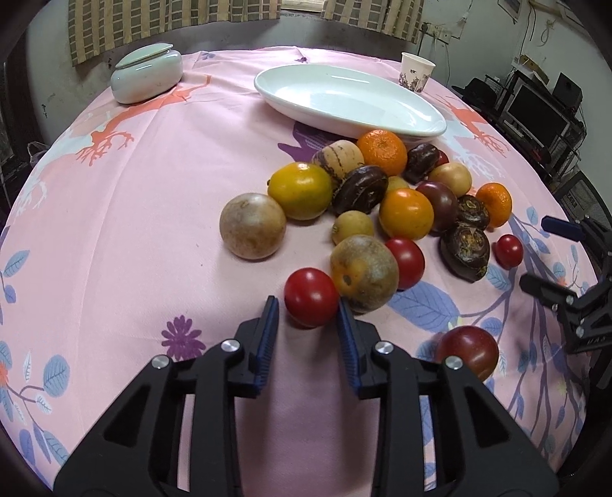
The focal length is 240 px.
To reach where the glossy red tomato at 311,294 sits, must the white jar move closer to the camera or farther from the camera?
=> closer
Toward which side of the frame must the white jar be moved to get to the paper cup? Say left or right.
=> right
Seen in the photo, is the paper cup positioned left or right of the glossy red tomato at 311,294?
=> right
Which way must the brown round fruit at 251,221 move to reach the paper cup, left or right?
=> right
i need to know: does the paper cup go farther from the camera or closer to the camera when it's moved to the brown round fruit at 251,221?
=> closer
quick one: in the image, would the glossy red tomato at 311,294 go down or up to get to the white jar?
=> up
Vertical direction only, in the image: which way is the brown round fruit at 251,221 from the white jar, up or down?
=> down
